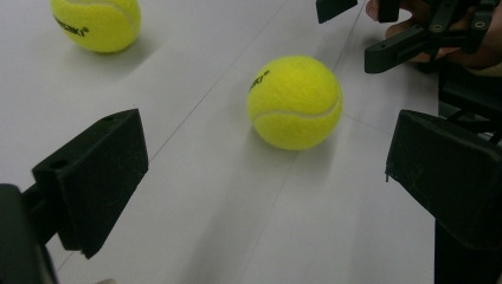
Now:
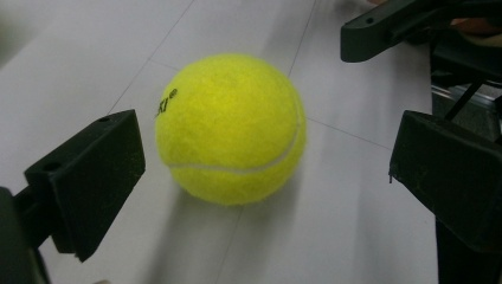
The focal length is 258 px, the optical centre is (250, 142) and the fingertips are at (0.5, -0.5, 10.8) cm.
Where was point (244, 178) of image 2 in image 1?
[305, 120]
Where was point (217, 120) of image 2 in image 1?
[294, 84]
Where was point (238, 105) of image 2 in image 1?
[306, 78]
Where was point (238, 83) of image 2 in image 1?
[306, 67]
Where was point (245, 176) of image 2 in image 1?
[306, 120]
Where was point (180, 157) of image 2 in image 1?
[269, 106]
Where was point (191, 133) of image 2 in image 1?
[278, 91]
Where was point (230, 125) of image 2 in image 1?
[301, 88]
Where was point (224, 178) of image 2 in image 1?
[294, 119]
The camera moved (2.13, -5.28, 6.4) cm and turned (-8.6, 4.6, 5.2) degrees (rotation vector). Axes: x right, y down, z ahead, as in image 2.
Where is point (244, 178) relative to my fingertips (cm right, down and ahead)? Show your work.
Match in image 1: (305, 120)
Lens distortion: small
Corrected for the turn = (305, 120) rotated by (8.6, -4.6, -5.2) degrees = (281, 77)
Shift in y = 77 − 178 = -101 px
Pixels from centre = 77 − 142 = -65 px
Depth = (focal length × move down − pixels from centre × move ahead) / shift = (258 × (-5.28) − (-65) × 6.4) / (-101) = (-1362.24 − (-416)) / (-101) = -946.24 / (-101) = 9.4 cm
Right of the camera = (x − centre x) × depth / focal length = (244 − 250) × 9.4 / 258 = -0.2 cm
Down from the camera = (y − centre y) × depth / focal length = (178 − 142) × 9.4 / 258 = 1.3 cm
From the fingertips = (right, down, depth) − fingertips = (-0.2, 1.3, 9.4) − (0.5, -0.5, 10.8) = (-0.7, 1.8, -1.4) cm
Would closing now pinch that exact spot? maybe
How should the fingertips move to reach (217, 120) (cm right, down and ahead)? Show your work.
Match in image 1: (294, 84)
Lens distortion: small
Corrected for the turn = (294, 84) rotated by (8.6, -4.6, -5.2) degrees = (267, 39)
Shift in y = 39 − 120 = -81 px
Pixels from centre = 39 − 142 = -103 px
Depth = (focal length × move down − pixels from centre × move ahead) / shift = (258 × (-5.28) − (-103) × 6.4) / (-81) = (-1362.24 − (-659.2)) / (-81) = -703.04 / (-81) = 8.7 cm
Right of the camera = (x − centre x) × depth / focal length = (217 − 250) × 8.7 / 258 = -1.1 cm
Down from the camera = (y − centre y) × depth / focal length = (120 − 142) × 8.7 / 258 = -0.7 cm
From the fingertips = (right, down, depth) − fingertips = (-1.1, -0.7, 8.7) − (0.5, -0.5, 10.8) = (-1.6, -0.2, -2.1) cm
Would closing now pinch that exact spot? yes
